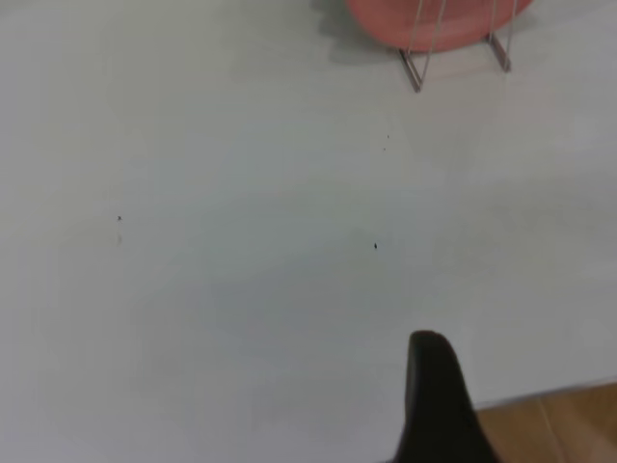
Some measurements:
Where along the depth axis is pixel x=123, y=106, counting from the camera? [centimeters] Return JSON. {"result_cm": 56.3}
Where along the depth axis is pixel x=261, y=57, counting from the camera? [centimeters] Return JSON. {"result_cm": 58.0}
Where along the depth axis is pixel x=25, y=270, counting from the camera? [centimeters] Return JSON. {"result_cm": 49.1}
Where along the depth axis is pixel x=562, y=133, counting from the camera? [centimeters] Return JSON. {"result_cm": 51.7}
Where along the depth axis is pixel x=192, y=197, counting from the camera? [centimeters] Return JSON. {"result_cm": 51.3}
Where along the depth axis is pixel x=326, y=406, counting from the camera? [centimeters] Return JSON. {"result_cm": 42.5}
